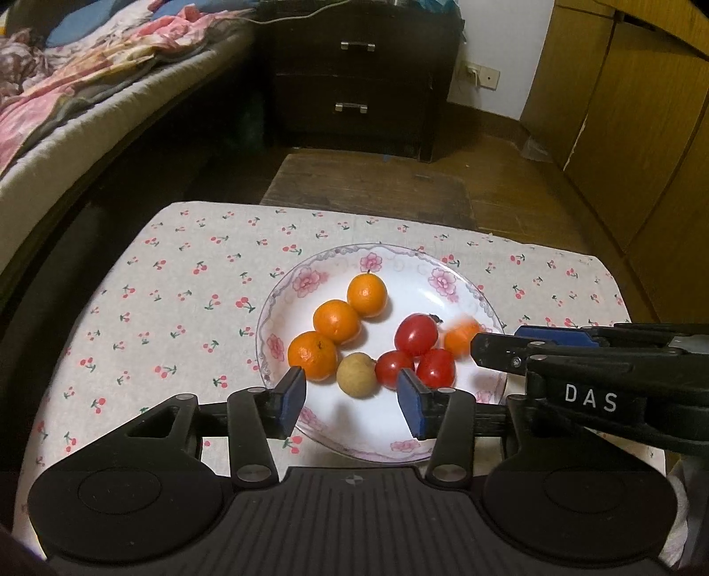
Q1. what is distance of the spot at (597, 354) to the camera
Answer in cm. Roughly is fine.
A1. 9 cm

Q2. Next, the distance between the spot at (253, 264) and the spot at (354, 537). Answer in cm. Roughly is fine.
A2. 29 cm

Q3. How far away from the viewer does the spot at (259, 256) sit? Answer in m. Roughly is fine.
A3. 0.32 m

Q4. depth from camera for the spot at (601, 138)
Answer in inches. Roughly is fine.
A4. 27 in

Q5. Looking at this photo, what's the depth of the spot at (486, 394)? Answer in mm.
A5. 217 mm

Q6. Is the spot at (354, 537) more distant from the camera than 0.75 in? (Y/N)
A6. Y

